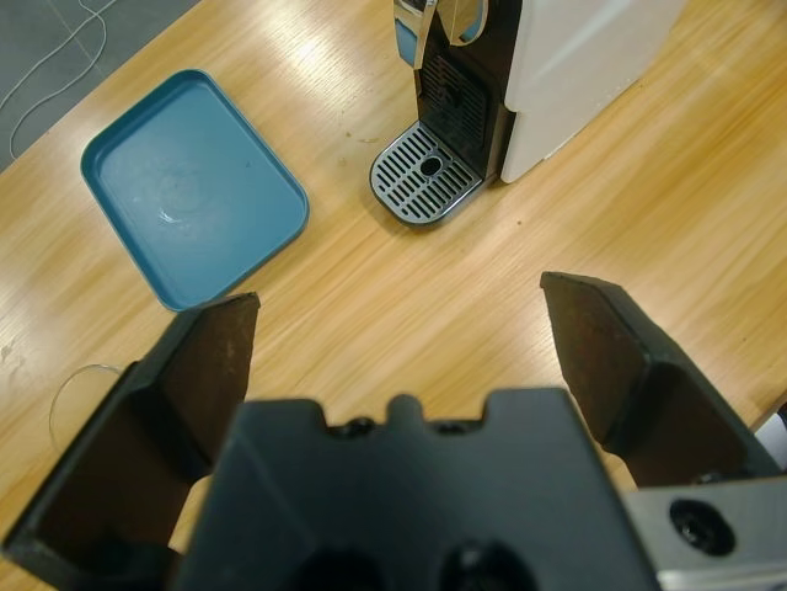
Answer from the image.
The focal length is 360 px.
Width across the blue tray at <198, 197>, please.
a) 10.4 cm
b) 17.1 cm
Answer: b
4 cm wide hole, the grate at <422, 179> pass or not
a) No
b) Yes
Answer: a
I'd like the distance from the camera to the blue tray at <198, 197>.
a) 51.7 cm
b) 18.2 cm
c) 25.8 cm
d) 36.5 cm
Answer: d
